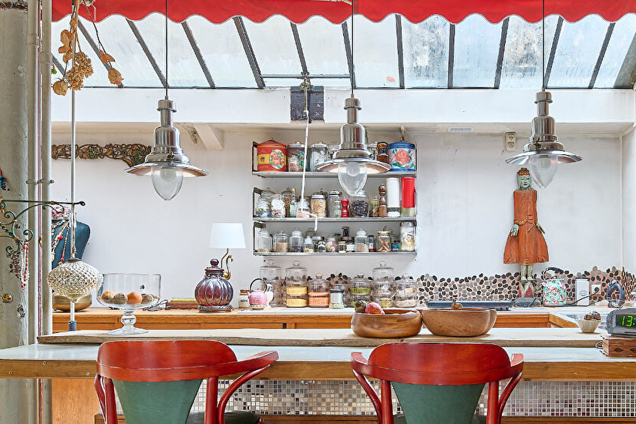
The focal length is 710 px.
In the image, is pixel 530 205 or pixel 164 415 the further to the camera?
pixel 530 205

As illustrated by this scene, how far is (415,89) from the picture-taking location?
6.59m

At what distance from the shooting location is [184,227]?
7231 millimetres

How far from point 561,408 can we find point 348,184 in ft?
5.11

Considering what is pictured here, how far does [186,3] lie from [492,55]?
276 cm

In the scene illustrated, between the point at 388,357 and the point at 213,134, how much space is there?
513 cm

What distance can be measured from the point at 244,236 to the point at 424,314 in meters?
4.15

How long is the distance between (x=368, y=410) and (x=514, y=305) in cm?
356

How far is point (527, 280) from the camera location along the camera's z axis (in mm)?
6661

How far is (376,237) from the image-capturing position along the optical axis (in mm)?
6717

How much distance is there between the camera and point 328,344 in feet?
9.74

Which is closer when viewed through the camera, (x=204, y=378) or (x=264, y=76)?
(x=204, y=378)

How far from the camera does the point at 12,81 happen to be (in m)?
3.55

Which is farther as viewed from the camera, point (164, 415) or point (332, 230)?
point (332, 230)

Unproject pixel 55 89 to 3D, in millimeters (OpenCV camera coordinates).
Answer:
(-1174, -547, 3480)

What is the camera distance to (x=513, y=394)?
274 centimetres

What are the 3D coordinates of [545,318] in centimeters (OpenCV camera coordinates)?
(182, 85, 542)

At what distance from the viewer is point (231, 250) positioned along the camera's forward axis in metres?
7.17

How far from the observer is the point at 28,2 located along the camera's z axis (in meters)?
3.64

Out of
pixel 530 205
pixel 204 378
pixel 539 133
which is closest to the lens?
pixel 204 378

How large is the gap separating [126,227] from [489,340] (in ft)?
16.6

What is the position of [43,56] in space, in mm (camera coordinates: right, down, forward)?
(-1272, -722, 3620)

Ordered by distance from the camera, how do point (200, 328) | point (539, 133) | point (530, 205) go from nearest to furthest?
point (539, 133) → point (200, 328) → point (530, 205)
